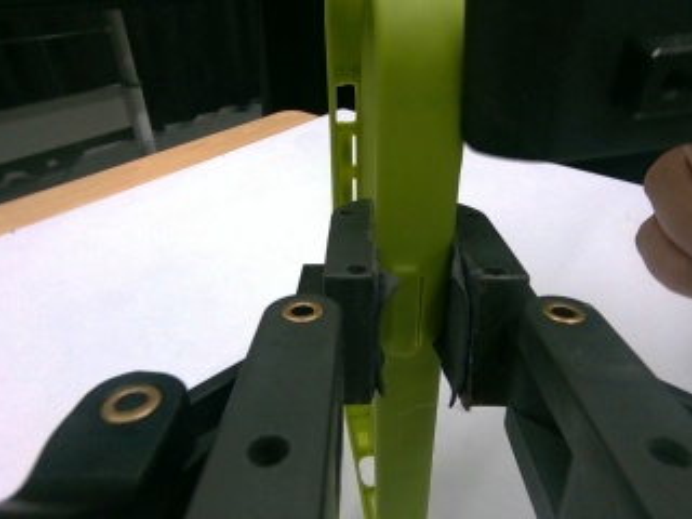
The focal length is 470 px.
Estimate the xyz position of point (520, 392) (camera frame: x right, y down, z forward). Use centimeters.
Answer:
(3.0, 2.3, 7.8)

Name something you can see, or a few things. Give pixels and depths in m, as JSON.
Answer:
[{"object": "thin green case", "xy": [411, 130], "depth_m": 0.071}]

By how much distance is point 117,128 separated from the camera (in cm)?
170.4

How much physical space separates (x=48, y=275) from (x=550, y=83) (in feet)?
1.139

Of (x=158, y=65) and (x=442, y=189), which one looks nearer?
(x=442, y=189)

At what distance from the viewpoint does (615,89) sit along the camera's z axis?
61mm

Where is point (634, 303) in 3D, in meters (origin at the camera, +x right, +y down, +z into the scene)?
(0.192, 0.030, 0.301)

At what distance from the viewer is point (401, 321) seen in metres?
0.094

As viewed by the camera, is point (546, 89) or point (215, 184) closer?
point (546, 89)

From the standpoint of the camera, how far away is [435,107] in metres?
0.068

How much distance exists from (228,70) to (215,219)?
2.227m

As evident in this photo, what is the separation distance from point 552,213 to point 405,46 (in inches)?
14.72

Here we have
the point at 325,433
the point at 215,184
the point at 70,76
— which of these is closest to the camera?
the point at 325,433

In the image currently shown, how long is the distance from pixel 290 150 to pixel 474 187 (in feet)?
0.651

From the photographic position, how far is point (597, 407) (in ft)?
0.168

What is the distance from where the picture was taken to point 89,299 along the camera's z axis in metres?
0.303

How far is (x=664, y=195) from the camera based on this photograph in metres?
0.136

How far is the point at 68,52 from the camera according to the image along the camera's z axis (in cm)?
158.4
